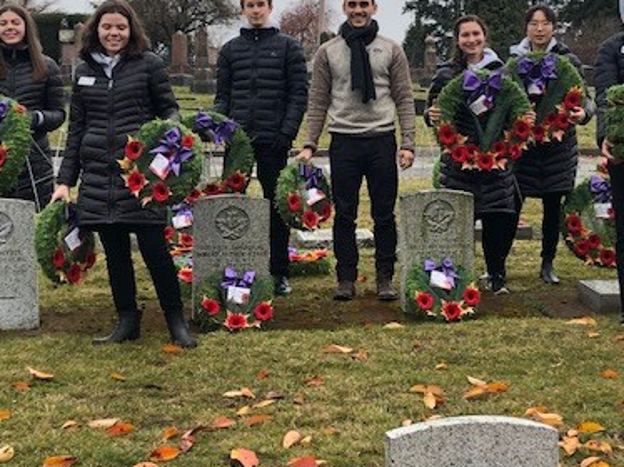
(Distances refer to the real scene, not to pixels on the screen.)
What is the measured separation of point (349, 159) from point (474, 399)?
2.38 m

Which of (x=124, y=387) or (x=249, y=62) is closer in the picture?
(x=124, y=387)

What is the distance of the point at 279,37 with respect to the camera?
22.6ft

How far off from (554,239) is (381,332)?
222 cm

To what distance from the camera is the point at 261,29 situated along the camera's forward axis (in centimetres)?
681

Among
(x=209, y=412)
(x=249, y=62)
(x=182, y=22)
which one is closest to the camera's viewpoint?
(x=209, y=412)

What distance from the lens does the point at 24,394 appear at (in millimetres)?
4947

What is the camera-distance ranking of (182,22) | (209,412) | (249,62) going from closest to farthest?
1. (209,412)
2. (249,62)
3. (182,22)

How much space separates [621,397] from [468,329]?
142cm

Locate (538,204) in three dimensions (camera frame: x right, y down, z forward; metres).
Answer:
(2.84, -0.37, 12.42)

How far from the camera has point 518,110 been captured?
6589 millimetres

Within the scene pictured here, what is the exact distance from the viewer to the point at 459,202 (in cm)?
650

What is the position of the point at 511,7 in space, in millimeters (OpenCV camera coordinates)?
(10383, -11785, 51328)

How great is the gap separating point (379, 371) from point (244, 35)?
9.17 feet

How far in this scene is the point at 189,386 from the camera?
5052 millimetres

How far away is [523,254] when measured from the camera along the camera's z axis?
8.86m

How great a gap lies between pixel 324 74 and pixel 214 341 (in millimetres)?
2032

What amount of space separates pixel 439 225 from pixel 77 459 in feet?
10.2

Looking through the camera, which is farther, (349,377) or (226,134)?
(226,134)

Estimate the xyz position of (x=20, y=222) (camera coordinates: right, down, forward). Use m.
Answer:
(-1.75, -0.07, 6.16)

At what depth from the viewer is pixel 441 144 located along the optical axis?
6696 millimetres

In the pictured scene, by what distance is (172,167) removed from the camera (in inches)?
216

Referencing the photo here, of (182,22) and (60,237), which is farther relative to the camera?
(182,22)
